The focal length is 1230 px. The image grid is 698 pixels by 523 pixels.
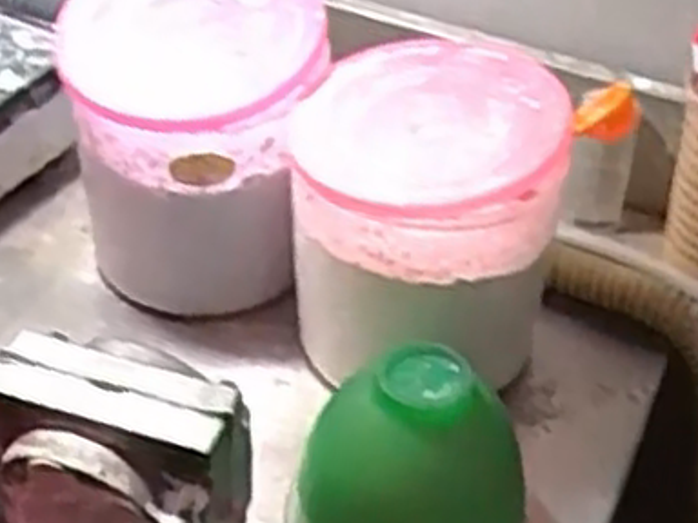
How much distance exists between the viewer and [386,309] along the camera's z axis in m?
0.678

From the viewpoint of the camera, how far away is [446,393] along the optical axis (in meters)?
0.605

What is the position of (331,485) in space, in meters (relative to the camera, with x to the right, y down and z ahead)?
(-0.008, 0.111, 0.617)

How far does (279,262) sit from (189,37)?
0.146 metres

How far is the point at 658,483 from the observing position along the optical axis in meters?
0.846

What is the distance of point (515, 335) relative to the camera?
0.710 metres

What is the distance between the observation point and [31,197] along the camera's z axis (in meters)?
0.826

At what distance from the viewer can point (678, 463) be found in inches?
32.55

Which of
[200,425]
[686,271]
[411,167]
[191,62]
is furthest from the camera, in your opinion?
[686,271]

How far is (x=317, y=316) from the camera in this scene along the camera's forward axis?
0.718 meters

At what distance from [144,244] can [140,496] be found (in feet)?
0.801

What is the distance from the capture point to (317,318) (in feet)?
2.360

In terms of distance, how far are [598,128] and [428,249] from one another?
0.115 meters

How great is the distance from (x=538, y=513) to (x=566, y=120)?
217mm

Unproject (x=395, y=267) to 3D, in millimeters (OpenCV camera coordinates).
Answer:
(25, 3, 657)

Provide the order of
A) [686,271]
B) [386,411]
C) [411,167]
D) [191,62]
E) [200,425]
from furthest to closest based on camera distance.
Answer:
[686,271] > [191,62] > [411,167] > [386,411] > [200,425]

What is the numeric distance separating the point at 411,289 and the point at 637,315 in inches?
7.48

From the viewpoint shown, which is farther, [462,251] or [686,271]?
[686,271]

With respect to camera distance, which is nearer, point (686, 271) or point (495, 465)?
point (495, 465)

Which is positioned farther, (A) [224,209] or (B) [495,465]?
(A) [224,209]

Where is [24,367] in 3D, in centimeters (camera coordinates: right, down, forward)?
(-14.4, 4.7, 56.1)

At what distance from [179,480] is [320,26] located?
27.8 centimetres

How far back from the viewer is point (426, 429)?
60.6 centimetres
